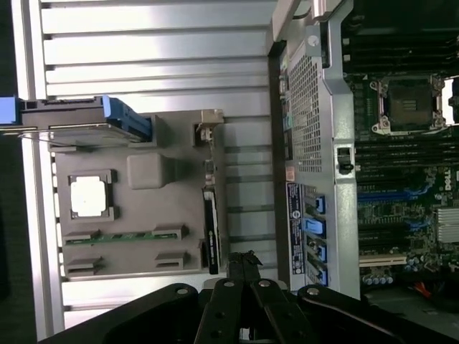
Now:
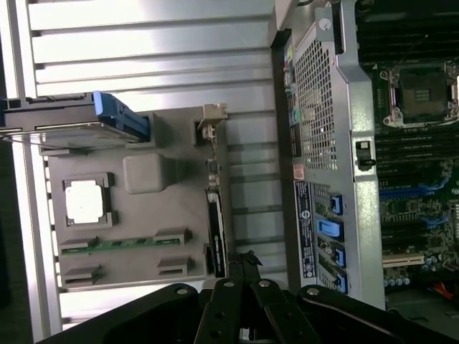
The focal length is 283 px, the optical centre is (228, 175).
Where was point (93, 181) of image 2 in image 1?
[97, 177]
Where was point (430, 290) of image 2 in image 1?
[411, 289]
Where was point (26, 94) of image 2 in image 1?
[37, 94]
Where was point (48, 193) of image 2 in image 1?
[54, 188]
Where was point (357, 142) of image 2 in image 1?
[339, 149]
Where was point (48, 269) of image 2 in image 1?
[52, 260]
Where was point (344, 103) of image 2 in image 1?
[328, 113]
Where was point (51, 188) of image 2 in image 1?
[58, 182]
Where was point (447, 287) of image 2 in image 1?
[426, 286]
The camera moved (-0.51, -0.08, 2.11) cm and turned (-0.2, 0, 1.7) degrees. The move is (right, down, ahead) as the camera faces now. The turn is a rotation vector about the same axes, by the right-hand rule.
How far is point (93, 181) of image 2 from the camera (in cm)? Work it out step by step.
Same point in image 1: (97, 177)
Lens distortion: small
Without the rotation = (97, 177) rotated by (0.2, 0, -1.7) degrees = (97, 180)
Shift in x = 97 - 93 = 4 px, too small to triangulate
Estimated depth ≈ 33.1 cm
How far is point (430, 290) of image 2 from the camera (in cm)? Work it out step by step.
Same point in image 1: (411, 289)
Lens distortion: small
Without the rotation = (411, 289) rotated by (0.2, 0, -1.7) degrees = (414, 282)
Shift in x = 414 - 430 = -16 px
Pixels from centre = 414 - 228 = 186 px
Depth = (focal length · move right - pixels from centre · move ahead) / shift = (283 · (-0.51) - 186 · 2.11) / (-16) = (-144.33 - 392.46) / (-16) = -536.79 / (-16) = 33.5 cm
